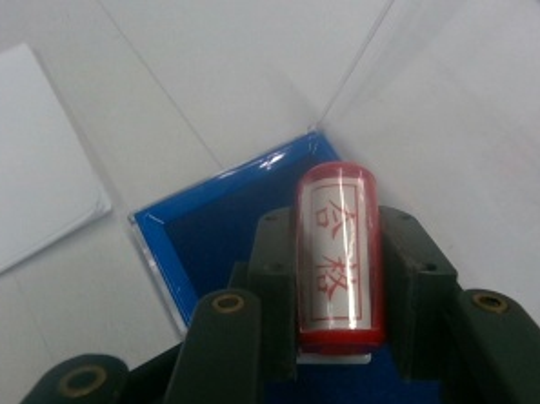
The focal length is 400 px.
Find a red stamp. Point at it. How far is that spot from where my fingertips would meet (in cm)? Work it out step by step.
Where the fingertips would meet: pixel (330, 241), depth ≈ 11.2 cm
Red stamp: pixel (337, 255), depth ≈ 8.9 cm
Forward = object depth − fingertip depth = 8.9 − 11.2 = -2.3 cm
Right of the fingertips ≈ 0.0 cm
Down from the fingertips ≈ 0.2 cm
Total distance = √(forward² + right² + down²) = √((-2.3)² + 0.0² + 0.2²) = 2.3 cm
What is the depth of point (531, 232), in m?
0.174
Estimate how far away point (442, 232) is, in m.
0.171
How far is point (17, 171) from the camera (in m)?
0.166
